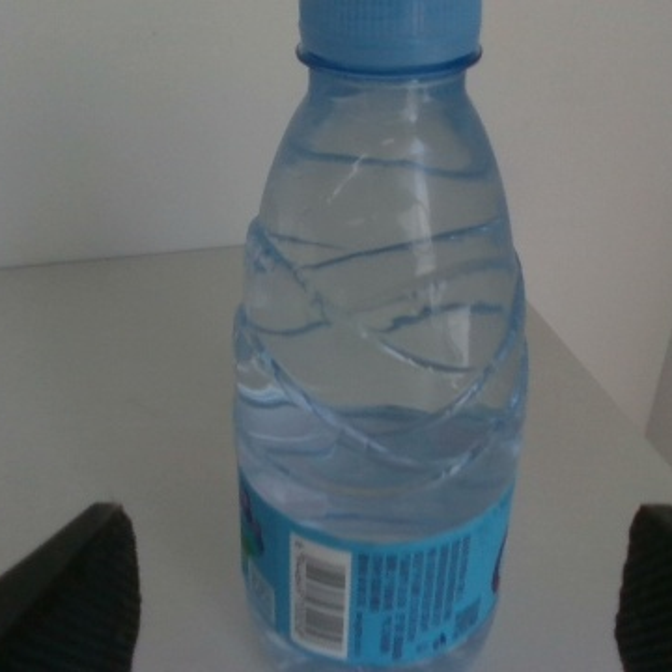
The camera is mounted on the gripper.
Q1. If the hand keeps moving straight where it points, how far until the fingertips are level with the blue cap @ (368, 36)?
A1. That'd be 7.8 cm.

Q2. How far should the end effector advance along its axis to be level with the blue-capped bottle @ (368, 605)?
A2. Looks like 4.9 cm.

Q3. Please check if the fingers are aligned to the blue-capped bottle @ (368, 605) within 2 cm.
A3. no

